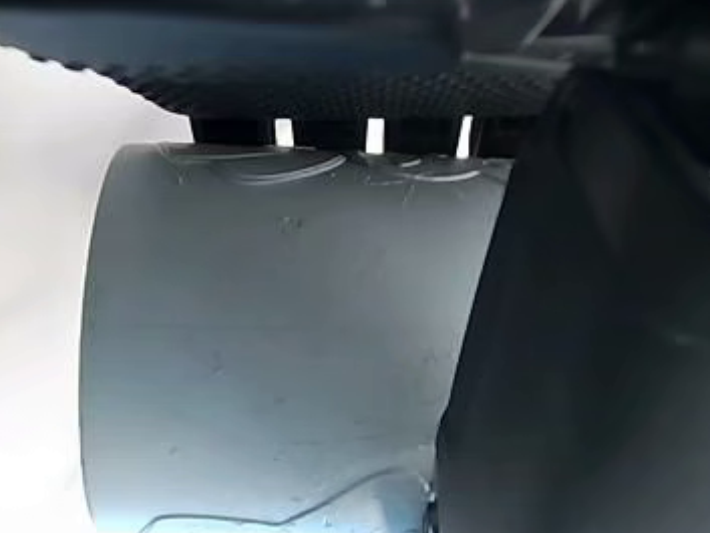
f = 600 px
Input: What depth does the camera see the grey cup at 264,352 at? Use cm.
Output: 8 centimeters
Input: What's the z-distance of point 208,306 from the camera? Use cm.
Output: 8 centimeters
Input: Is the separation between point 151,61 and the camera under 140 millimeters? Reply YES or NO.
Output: YES
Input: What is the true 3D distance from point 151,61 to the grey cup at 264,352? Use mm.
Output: 41 millimeters
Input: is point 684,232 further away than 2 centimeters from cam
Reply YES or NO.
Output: YES
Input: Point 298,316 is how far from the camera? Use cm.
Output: 8 centimeters
